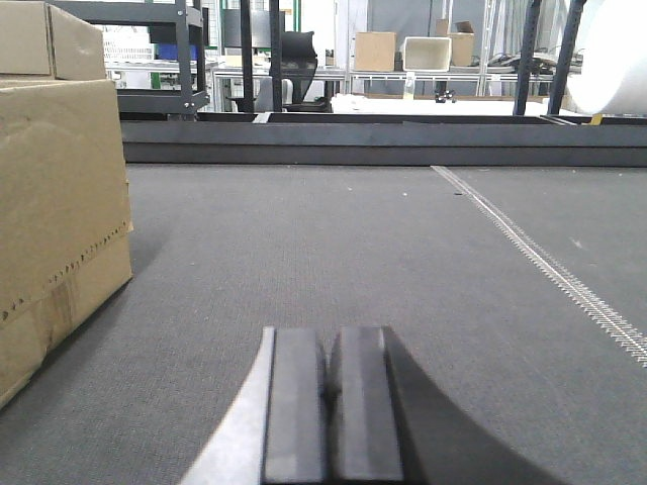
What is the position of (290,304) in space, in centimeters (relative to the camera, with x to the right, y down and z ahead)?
(-3.0, 7.4, 46.5)

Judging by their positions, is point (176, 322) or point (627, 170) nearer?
point (176, 322)

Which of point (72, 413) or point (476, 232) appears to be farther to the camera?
point (476, 232)

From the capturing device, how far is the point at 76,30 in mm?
997

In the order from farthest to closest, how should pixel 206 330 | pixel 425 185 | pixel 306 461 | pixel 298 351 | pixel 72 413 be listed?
pixel 425 185
pixel 206 330
pixel 72 413
pixel 298 351
pixel 306 461

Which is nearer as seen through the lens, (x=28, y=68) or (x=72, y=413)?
(x=72, y=413)

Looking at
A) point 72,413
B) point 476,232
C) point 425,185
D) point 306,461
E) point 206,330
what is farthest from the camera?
point 425,185

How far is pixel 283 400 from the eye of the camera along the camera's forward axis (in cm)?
8.6

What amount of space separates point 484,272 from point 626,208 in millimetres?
368

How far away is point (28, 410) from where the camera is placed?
0.328 metres

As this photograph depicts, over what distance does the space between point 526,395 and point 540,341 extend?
0.079 metres

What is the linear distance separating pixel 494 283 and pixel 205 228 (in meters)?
0.359

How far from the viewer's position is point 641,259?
584 mm

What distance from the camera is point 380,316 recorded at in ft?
1.473

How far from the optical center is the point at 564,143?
101.3 cm

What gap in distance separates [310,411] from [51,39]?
1.039 m

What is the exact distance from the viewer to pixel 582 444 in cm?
31.1

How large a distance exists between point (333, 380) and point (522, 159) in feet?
3.354

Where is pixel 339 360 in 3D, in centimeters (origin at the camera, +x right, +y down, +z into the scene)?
(0.3, 2.6, 9.7)

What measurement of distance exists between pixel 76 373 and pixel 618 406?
1.246 feet

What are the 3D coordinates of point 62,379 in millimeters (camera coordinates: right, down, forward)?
(-184, 109, 357)

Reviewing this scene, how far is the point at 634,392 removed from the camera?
358 millimetres

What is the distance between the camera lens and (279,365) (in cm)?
9.5
